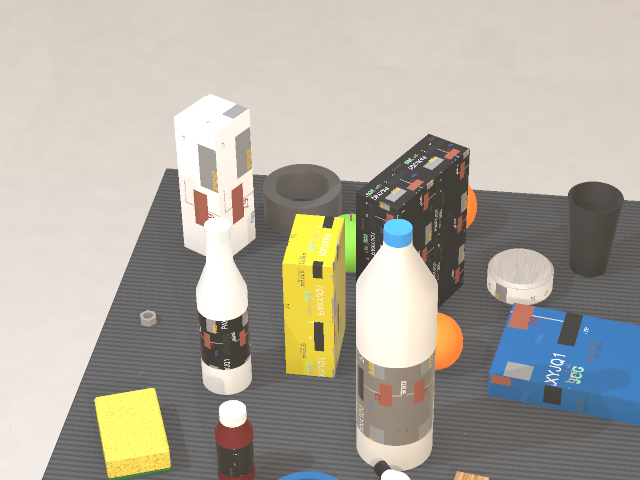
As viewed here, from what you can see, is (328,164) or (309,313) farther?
(328,164)

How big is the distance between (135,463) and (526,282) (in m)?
0.563

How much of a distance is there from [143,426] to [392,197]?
393 mm

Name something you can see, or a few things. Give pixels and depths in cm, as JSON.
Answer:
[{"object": "box", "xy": [314, 295], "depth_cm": 184.2}]

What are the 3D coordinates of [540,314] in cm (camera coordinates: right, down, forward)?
(27.4, 9.3, 195.2)

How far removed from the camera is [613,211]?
1997mm

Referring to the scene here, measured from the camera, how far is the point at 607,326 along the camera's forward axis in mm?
1931

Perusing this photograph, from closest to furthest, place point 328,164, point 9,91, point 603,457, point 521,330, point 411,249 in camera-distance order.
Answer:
point 411,249 < point 603,457 < point 521,330 < point 328,164 < point 9,91

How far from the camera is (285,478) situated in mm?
1711

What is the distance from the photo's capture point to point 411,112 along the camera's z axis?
13.459ft

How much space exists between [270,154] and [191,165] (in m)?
1.918

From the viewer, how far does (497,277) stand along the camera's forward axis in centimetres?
201.4

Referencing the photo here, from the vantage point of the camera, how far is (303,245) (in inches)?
72.69

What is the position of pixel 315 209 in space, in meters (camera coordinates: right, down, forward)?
(-0.006, -0.041, 2.126)

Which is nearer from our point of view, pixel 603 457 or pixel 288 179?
pixel 603 457

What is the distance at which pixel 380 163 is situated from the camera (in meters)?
3.911

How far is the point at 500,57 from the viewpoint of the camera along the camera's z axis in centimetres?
432.6

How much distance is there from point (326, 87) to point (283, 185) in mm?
2042
